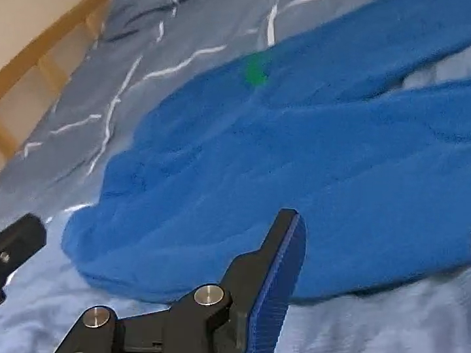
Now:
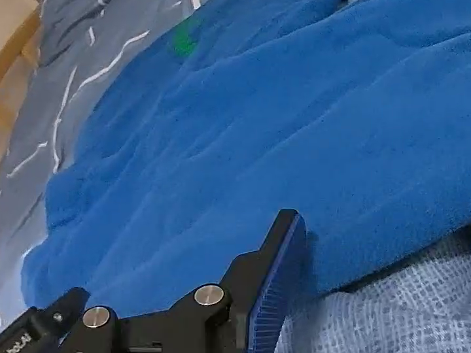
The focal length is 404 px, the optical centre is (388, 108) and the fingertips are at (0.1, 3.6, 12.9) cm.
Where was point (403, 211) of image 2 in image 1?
[406, 254]
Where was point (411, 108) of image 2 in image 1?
[428, 187]
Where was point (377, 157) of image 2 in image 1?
[395, 216]
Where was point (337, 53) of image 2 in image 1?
[382, 130]
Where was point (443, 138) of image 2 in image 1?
[444, 214]
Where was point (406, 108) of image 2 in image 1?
[424, 186]
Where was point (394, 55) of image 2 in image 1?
[424, 143]
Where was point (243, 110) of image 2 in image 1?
[303, 154]
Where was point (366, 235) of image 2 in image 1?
[375, 262]
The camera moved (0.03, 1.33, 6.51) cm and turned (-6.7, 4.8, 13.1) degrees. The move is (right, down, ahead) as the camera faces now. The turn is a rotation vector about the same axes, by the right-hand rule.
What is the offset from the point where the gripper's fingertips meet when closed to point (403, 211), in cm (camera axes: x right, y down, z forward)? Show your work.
Same point in image 1: (406, 254)
Lens distortion: too large to triangulate
Depth by eye ≈ 11.4 cm
Right of the camera = (x - centre x) × depth / focal length = (403 - 388) × 11.4 / 404 = 0.4 cm
Down from the camera = (y - centre y) × depth / focal length = (211 - 108) × 11.4 / 404 = 2.9 cm
Offset = (right, down, depth) - fingertips = (0.4, 2.9, 11.4) - (0.1, 3.6, 12.9) = (0.3, -0.7, -1.5) cm
If I closed now, would that point be between the fingertips? maybe
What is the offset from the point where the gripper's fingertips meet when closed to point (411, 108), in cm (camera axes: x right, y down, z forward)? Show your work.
Same point in image 1: (428, 187)
Lens distortion: small
Corrected for the turn = (428, 187) rotated by (6.7, -4.8, -13.1) degrees = (405, 132)
Disparity in y = 132 - 108 = 24 px
Pixels from centre = 132 - 108 = 24 px
Depth = (focal length × move down - pixels from centre × move ahead) / disparity = (404 × 1.33 - 24 × 6.51) / 24 = (537.32 - 156.24) / 24 = 381.08 / 24 = 15.9 cm
Right of the camera = (x - centre x) × depth / focal length = (411 - 388) × 15.9 / 404 = 0.9 cm
Down from the camera = (y - centre y) × depth / focal length = (108 - 108) × 15.9 / 404 = 0.0 cm
Offset = (right, down, depth) - fingertips = (0.9, 0.0, 15.9) - (0.1, 3.6, 12.9) = (0.8, -3.6, 3.0) cm
If I closed now, would that point be between the fingertips? no
